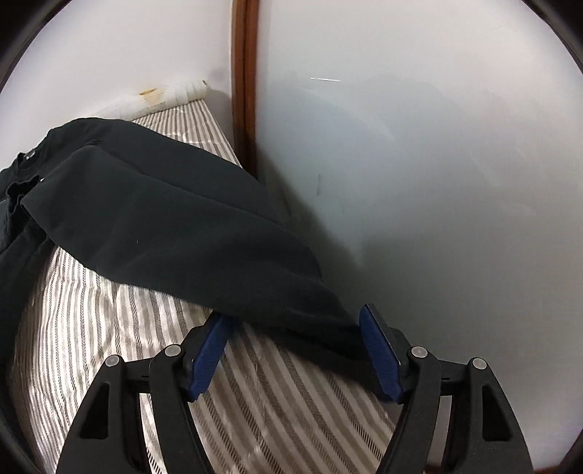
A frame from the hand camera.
Between the spot at (266, 434) and the spot at (393, 387), which is nearer the lens?
Answer: The spot at (393, 387).
Depth estimate for the spot at (281, 348), please. Measure in metres.
Answer: 0.13 m.
How far back from the lens is the spot at (434, 183)? Measure in metres.
Answer: 0.18 m.
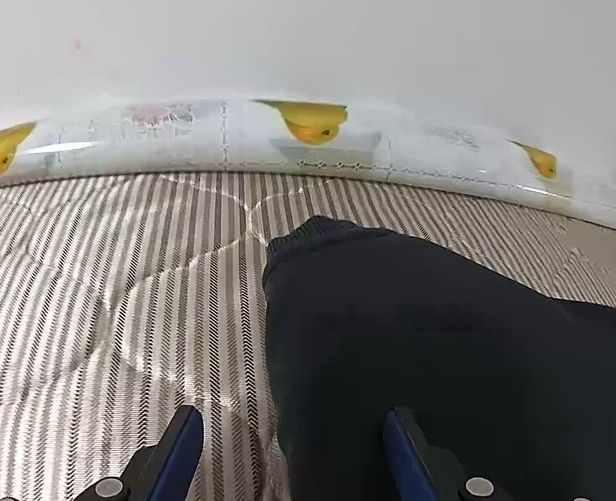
Between the dark navy garment at pixel (452, 370) and the striped quilted bed at pixel (64, 308), which is nearer the lens?
Answer: The dark navy garment.
Depth estimate for the spot at (22, 122), please. Measure in metres.
Answer: 0.24 m.
How far back from the lens is the spot at (573, 170)? Measure in metres.
Answer: 0.35 m.
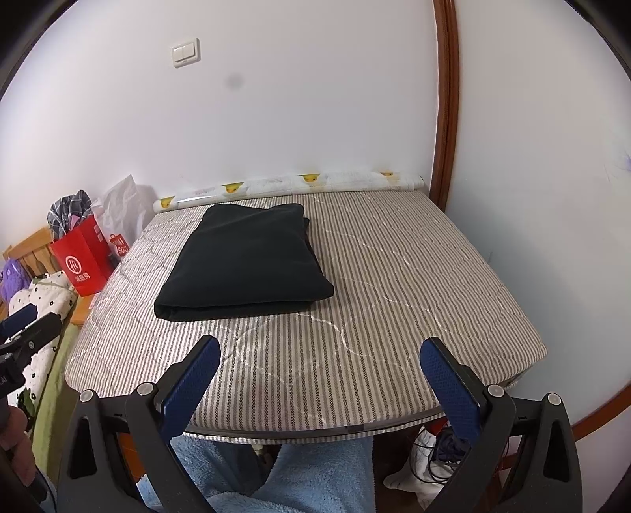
Between the spot at (487, 293) and the spot at (374, 104), which is nearer the lens?
Answer: The spot at (487, 293).
Depth estimate for the garment at pixel (245, 260), please. Measure in metres.
Answer: 0.38 m.
How far back from the lens is the spot at (375, 249)? Measure in metres.
Answer: 0.50 m.
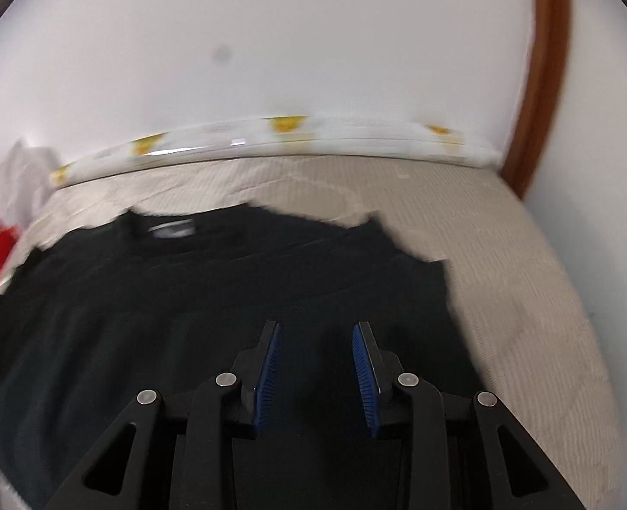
Between the garment at pixel (207, 308) and the spot at (297, 175), which is nearer the lens?
Answer: The garment at pixel (207, 308).
Depth estimate for the spot at (402, 228), please. Measure in metres.
Answer: 0.26 m.
How far back from the lens is the spot at (507, 378)? Measure in metres.
Answer: 0.15 m.
